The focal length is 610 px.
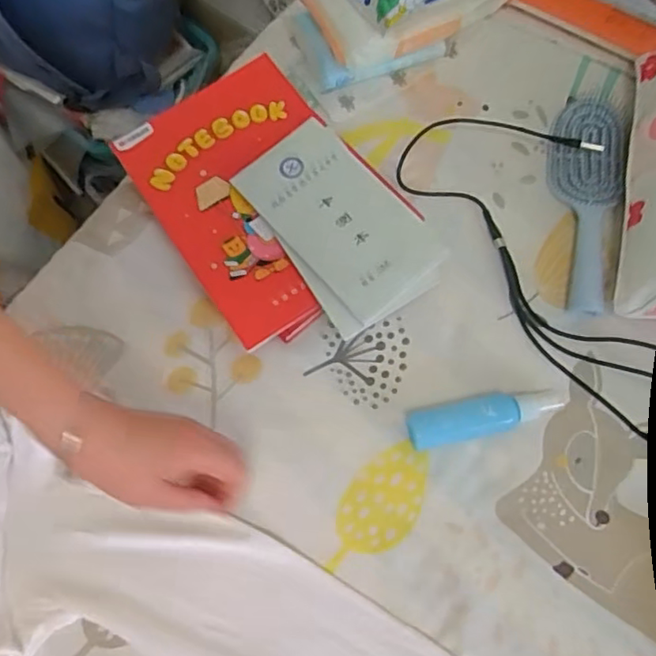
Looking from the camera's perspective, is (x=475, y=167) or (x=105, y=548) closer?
(x=105, y=548)

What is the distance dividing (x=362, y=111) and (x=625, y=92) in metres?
0.262

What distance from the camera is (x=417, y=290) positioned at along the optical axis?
53.6 cm

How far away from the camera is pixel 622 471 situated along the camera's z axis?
0.499 meters

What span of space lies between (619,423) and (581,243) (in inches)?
6.50

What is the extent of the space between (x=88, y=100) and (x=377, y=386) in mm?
618

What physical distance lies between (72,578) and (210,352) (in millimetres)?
211

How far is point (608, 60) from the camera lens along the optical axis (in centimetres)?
62.1

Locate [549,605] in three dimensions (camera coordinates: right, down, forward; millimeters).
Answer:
(171, 213, 467)

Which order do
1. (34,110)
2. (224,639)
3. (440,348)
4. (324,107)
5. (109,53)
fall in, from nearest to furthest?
1. (224,639)
2. (440,348)
3. (324,107)
4. (109,53)
5. (34,110)

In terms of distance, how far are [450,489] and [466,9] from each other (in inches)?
18.42

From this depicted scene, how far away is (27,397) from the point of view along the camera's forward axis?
385 millimetres

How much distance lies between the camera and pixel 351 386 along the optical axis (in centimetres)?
53.2

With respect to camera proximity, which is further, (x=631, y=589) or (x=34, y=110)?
(x=34, y=110)

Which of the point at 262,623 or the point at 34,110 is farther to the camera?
the point at 34,110

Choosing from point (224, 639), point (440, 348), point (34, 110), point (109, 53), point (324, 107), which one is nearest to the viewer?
point (224, 639)

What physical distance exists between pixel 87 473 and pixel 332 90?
438 millimetres

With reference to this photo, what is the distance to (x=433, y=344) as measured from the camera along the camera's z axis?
54.1 centimetres

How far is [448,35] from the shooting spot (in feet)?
2.023

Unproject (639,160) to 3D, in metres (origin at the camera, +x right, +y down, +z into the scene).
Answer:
(0.280, -0.150, 0.544)

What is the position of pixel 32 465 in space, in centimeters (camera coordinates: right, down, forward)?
(-24.8, 11.5, 50.8)

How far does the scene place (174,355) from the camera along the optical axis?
540 mm

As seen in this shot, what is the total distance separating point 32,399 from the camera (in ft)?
1.268
